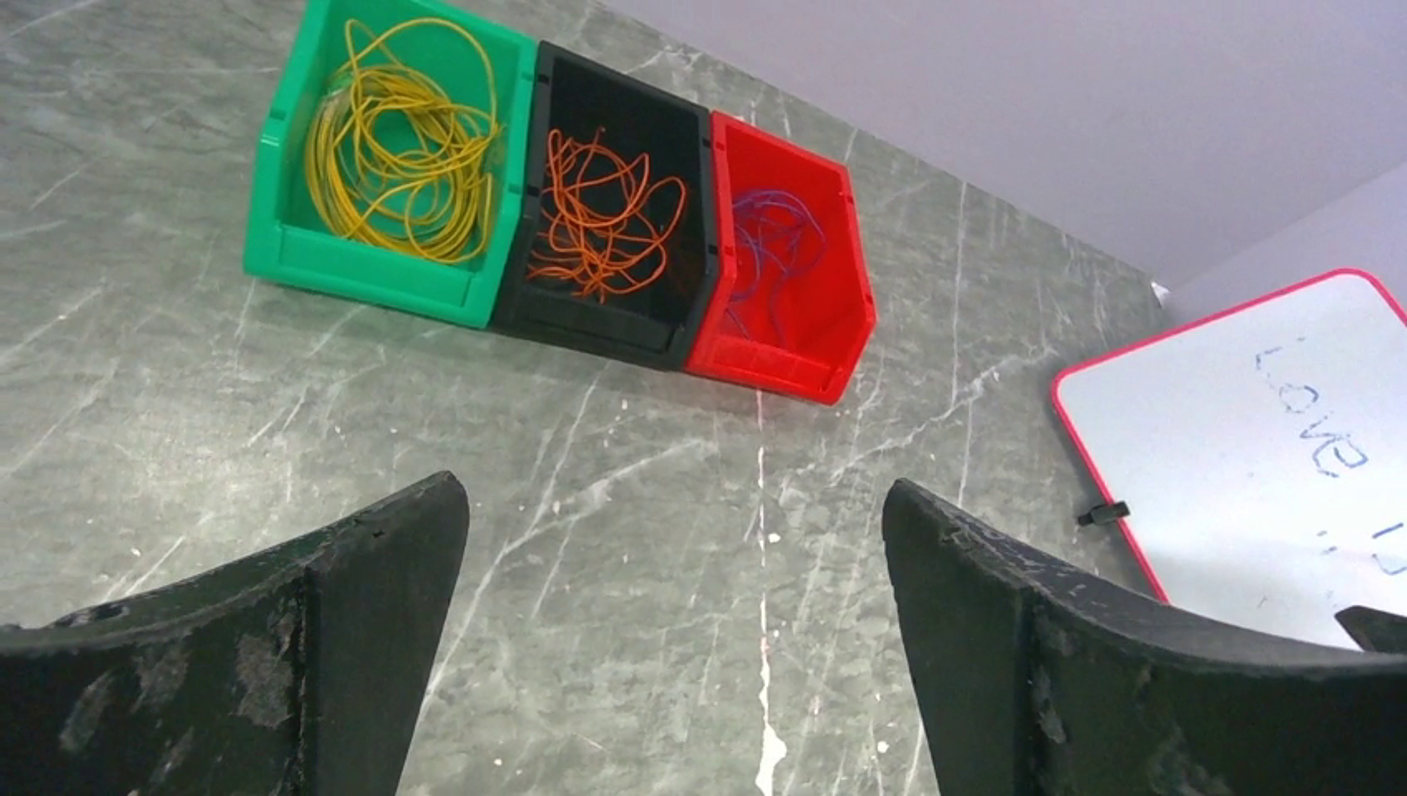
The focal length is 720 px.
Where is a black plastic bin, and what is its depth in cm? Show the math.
Position in the image: (637, 330)
Edges: (524, 192), (716, 225)
Apparent span = sqrt((716 - 524)^2 + (225 - 192)^2) = 195 px
Real span ≈ 11.8 cm
Distance from the camera = focal length * real span / apparent span = 720 * 11.8 / 195 = 43.6 cm
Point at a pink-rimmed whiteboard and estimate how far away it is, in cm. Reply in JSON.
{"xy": [1233, 418], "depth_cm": 61.6}
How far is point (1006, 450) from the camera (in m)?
0.62
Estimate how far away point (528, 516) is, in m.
0.39
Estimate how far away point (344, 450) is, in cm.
36.1
